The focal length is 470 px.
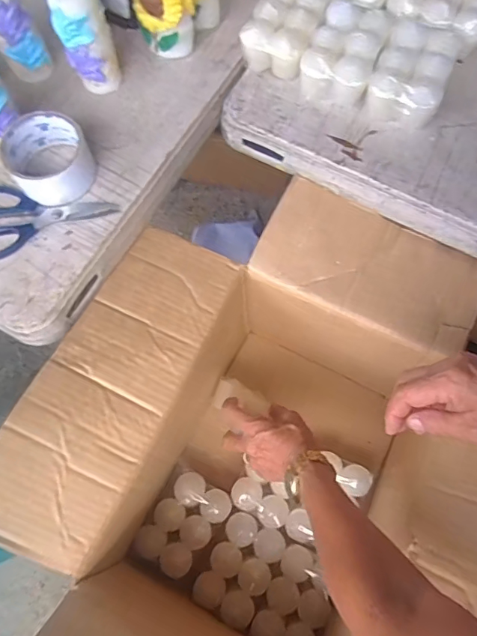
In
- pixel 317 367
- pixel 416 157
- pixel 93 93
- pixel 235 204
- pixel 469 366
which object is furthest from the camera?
pixel 235 204

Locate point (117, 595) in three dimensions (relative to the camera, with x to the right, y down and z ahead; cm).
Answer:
(-11.4, 26.2, 44.7)

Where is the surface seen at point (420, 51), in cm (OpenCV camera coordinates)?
(19.4, -28.4, 49.5)

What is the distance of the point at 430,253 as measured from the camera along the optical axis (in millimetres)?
524

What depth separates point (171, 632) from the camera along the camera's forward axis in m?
0.447

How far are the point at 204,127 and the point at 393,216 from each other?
248 millimetres

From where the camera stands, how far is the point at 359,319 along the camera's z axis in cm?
50.7

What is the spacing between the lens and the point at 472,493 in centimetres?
39.7

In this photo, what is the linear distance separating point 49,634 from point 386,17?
2.255ft

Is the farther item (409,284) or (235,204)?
(235,204)

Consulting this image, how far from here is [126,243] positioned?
522mm

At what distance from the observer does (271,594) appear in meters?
0.565

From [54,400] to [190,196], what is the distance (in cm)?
102.3

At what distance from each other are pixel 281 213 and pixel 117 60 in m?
0.264

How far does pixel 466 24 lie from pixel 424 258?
0.833ft

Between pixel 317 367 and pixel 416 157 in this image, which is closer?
pixel 416 157

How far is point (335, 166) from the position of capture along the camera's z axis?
1.681ft

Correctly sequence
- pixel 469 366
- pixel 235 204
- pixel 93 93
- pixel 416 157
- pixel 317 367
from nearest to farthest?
pixel 469 366 < pixel 416 157 < pixel 93 93 < pixel 317 367 < pixel 235 204

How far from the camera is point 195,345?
503 millimetres

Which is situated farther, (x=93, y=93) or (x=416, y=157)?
(x=93, y=93)

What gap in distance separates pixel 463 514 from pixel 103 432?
32.9cm

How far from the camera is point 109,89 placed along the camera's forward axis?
55.4cm

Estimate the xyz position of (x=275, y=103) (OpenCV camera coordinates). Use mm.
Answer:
(42, -248, 539)
